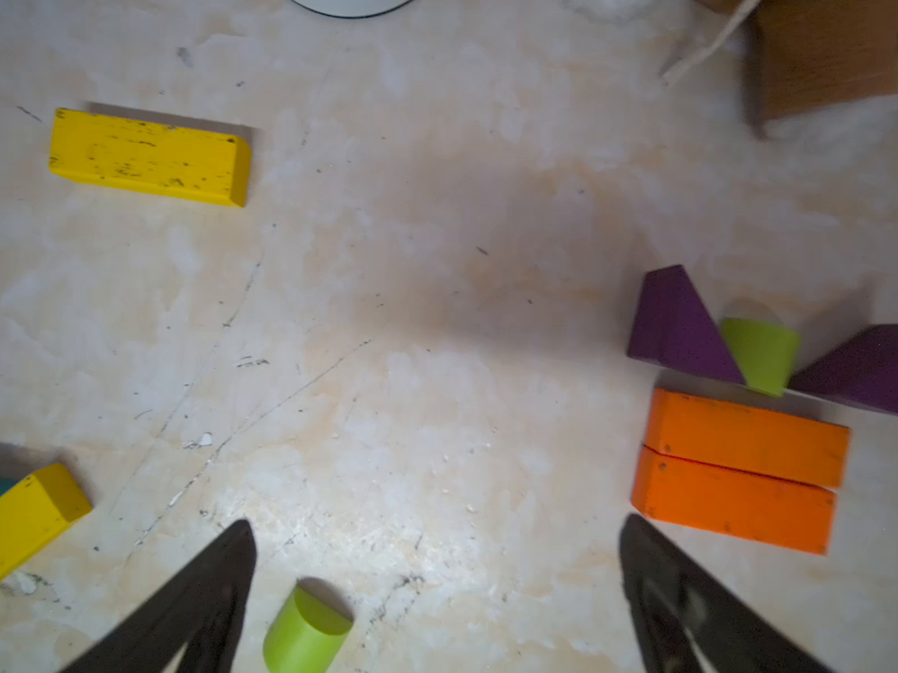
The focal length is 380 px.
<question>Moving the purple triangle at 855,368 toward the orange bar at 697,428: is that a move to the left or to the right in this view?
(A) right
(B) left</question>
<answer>(B) left</answer>
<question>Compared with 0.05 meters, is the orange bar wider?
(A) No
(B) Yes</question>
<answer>(A) No</answer>
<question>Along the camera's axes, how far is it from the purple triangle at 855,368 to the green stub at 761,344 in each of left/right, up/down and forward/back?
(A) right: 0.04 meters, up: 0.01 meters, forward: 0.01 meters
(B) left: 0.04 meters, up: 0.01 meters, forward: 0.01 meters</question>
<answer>(B) left: 0.04 meters, up: 0.01 meters, forward: 0.01 meters</answer>
